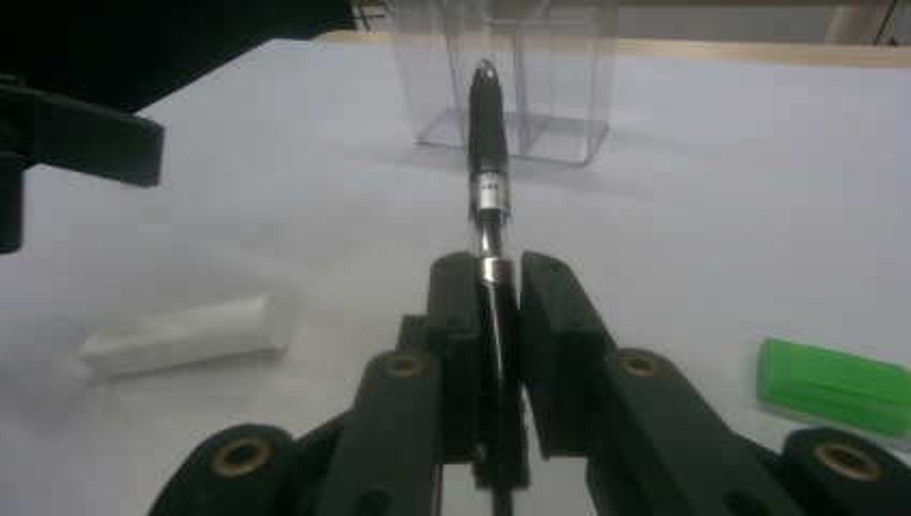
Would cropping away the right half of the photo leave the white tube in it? Yes
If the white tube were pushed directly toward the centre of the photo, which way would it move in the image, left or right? Right
